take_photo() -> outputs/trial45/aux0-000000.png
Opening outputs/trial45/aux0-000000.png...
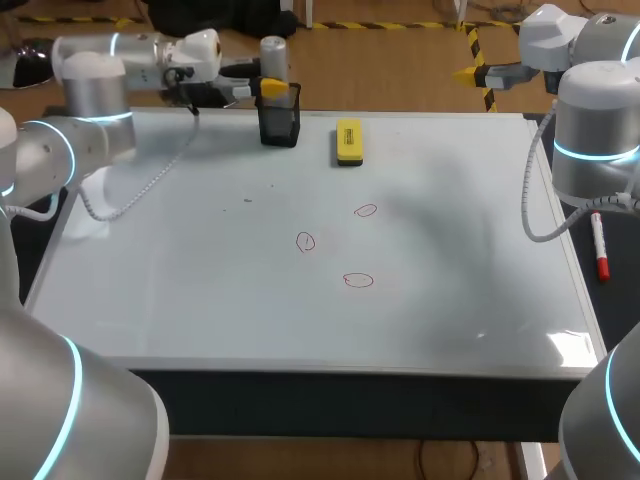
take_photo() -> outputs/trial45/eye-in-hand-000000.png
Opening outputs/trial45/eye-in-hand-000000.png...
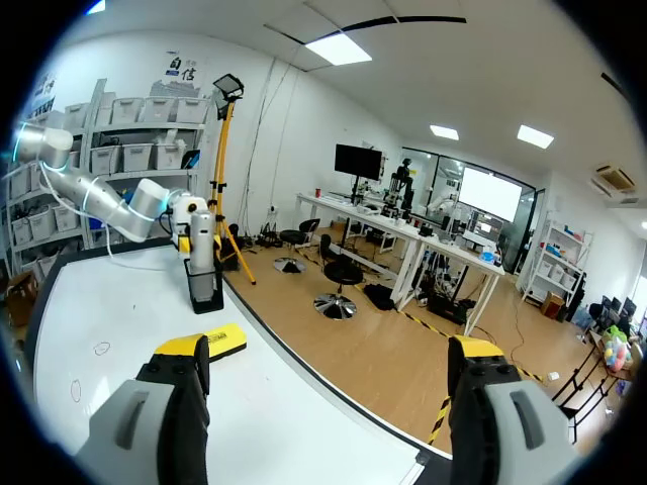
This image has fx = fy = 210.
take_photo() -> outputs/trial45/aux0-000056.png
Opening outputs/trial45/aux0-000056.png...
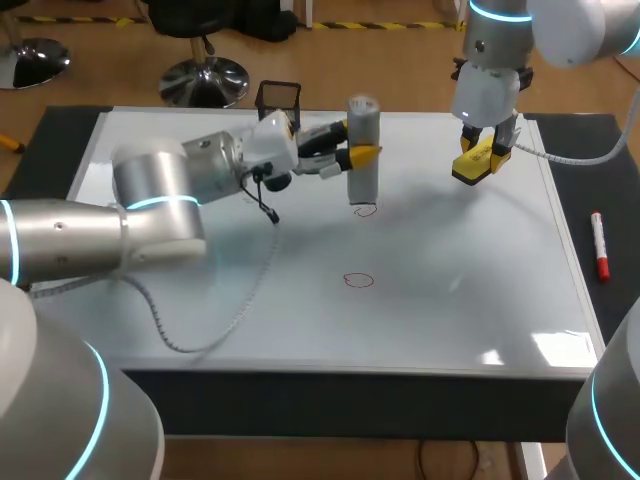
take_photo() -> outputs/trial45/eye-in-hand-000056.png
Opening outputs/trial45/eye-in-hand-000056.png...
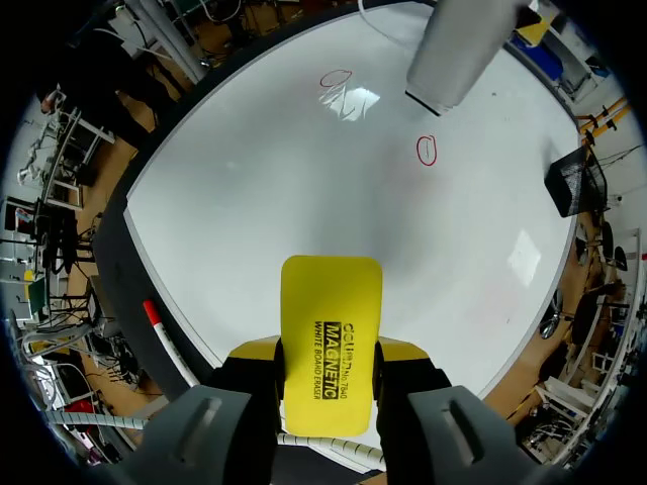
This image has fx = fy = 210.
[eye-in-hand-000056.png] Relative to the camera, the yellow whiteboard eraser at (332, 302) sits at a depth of 0.10 metres.
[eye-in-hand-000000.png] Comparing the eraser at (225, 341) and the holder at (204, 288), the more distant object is the holder.
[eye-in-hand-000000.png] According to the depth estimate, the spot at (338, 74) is 2.46 metres from the camera.
